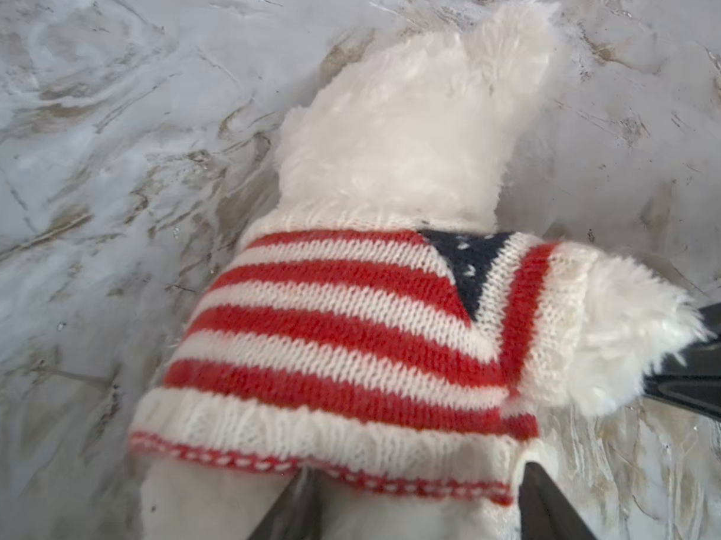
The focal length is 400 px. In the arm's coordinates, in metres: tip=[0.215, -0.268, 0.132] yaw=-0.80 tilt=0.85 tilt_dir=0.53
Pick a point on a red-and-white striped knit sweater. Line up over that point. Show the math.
Red-and-white striped knit sweater: at (350, 335)
Going straight down, the gripper lands at: (414, 496)
Error right in the picture ≈ -0.016 m
Error up in the picture ≈ 0.035 m
Picture right, in the arm's axes = (cos(yaw), sin(yaw)) = (cos(-0.80), sin(-0.80)) = (0.697, -0.717)
Picture up, in the arm's axes = (-sin(yaw), cos(yaw)) = (0.717, 0.697)
Move = error right × picture right + error up × picture up = -0.016 × (0.697, -0.717) + 0.035 × (0.717, 0.697) = (0.014, 0.036) m
Target = tip + move = (0.215, -0.268) + (0.014, 0.036) = (0.229, -0.232) m
Distance to move = √(0.014² + 0.036²) = 0.039 m
Lined up before the move (within 0.02 m)? 0.039 ≥ 0.02, so no
